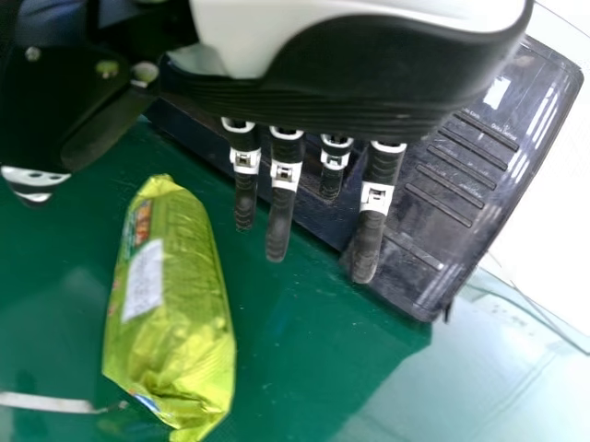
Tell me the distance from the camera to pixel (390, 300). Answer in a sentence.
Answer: Measured from the camera, pixel (390, 300) is 28.9 cm away.
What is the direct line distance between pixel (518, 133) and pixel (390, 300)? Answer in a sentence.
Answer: The 3D distance between pixel (518, 133) and pixel (390, 300) comes to 17.3 cm.
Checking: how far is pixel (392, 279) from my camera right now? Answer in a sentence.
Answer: From the look of it, pixel (392, 279) is 28.6 cm from the camera.
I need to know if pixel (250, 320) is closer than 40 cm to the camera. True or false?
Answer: True
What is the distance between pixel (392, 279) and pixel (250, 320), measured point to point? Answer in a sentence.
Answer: Measured in 3D, the distance from pixel (392, 279) to pixel (250, 320) is 13.5 cm.
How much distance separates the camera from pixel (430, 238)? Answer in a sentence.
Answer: The distance from the camera to pixel (430, 238) is 27.2 cm.
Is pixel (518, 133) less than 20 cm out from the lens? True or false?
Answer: False
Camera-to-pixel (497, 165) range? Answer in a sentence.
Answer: The distance between the lens and pixel (497, 165) is 24.5 cm.
